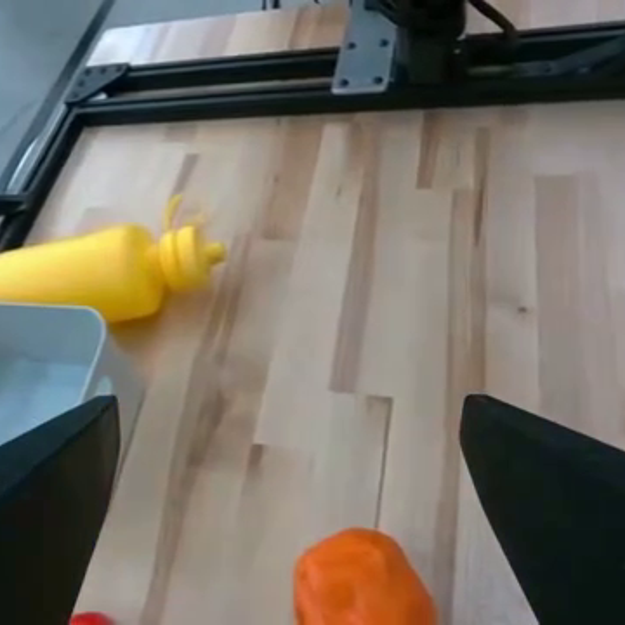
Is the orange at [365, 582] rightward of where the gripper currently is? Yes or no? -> yes
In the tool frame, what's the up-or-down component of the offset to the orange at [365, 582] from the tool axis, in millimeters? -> down 150
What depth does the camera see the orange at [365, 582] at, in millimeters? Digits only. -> 262
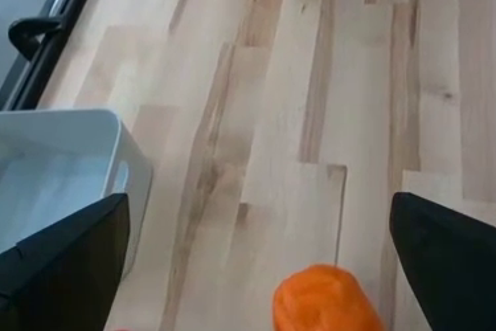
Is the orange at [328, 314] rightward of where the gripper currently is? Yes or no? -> yes
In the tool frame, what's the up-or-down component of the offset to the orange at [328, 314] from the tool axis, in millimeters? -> down 135
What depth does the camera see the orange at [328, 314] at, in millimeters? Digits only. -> 258
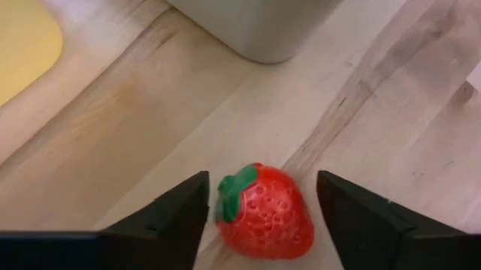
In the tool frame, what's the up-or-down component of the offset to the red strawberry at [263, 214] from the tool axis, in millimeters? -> down 1
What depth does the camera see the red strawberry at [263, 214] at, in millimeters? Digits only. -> 88
